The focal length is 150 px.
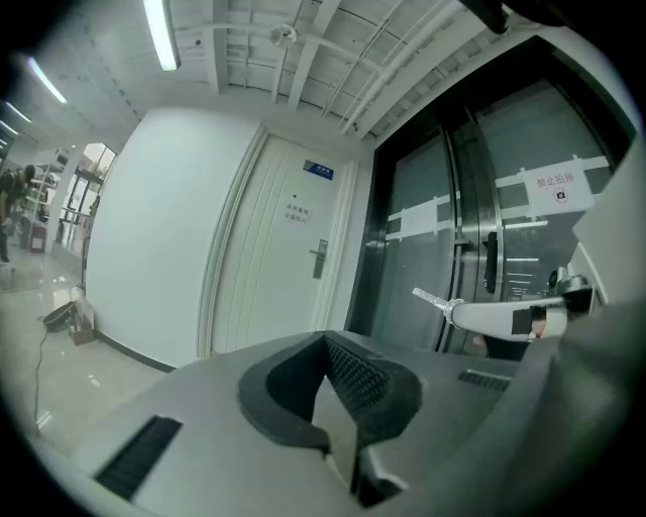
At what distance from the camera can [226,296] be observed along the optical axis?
1.072 metres

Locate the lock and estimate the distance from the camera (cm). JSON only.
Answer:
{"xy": [318, 257], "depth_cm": 132.2}

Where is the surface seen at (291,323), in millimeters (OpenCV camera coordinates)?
(-286, 568, 1244)

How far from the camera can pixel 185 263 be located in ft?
3.051

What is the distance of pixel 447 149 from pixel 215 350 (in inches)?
94.52

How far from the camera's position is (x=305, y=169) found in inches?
50.61

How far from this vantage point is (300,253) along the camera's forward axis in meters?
1.275

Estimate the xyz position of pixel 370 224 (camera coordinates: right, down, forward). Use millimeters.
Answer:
(441, -317, 1387)

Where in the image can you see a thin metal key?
[431, 297]

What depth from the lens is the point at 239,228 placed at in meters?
1.111

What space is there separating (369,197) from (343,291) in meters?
0.970

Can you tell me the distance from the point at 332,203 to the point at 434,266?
99.2 cm

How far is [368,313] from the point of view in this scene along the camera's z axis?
133.7 cm

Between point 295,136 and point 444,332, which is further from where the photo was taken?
point 295,136

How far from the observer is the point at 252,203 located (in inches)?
44.97

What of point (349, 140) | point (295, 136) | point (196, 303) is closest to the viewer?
point (196, 303)

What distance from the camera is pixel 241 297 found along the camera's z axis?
1.112 m

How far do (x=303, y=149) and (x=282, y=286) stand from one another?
1.283 meters

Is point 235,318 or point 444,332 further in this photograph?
point 235,318
